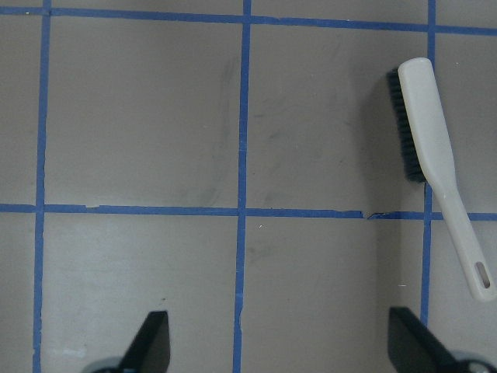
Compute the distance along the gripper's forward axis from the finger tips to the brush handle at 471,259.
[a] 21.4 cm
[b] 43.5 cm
a
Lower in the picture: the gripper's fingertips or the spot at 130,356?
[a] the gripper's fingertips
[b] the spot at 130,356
b
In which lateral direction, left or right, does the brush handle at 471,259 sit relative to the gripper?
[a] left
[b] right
b
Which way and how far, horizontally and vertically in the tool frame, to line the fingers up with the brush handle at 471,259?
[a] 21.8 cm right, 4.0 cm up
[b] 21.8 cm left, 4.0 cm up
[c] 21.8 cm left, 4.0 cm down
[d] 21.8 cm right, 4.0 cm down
d
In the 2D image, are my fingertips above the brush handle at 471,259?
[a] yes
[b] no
b
